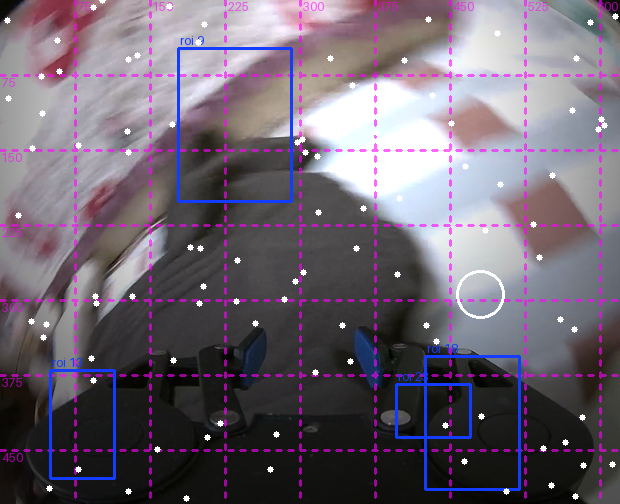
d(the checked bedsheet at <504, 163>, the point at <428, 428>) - 21.0 centimeters
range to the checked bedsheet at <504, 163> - 17.6 centimeters
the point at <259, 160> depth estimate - 30.3 centimeters
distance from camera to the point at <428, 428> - 5.0 centimeters
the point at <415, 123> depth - 24.1 centimeters
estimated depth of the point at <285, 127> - 37.5 centimeters
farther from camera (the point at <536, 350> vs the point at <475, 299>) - The point at <475, 299>
